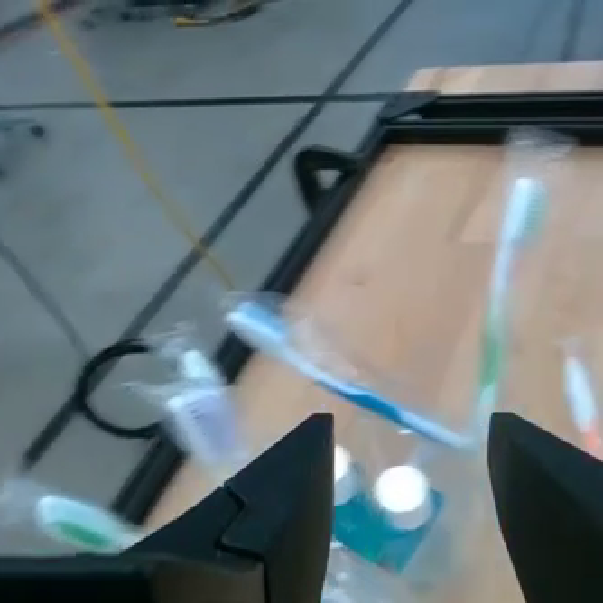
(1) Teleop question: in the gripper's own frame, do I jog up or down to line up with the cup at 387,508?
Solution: Down
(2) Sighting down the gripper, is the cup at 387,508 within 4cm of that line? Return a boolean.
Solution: False
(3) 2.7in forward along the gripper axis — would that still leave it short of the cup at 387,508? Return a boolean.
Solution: True
